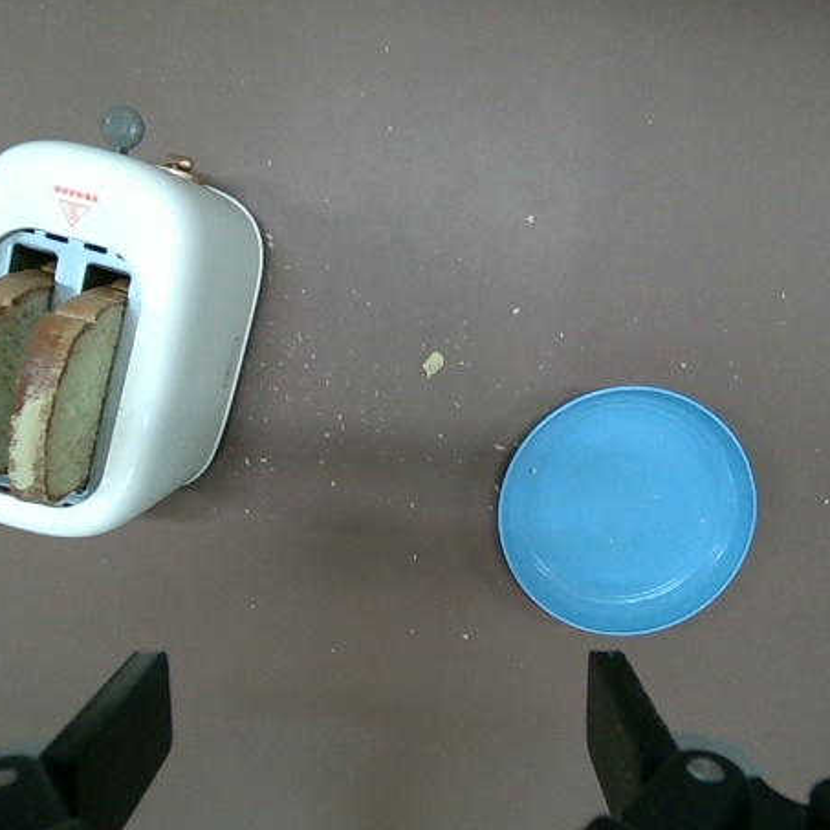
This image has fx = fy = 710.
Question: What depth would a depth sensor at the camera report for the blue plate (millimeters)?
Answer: 557

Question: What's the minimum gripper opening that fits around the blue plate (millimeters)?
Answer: 195

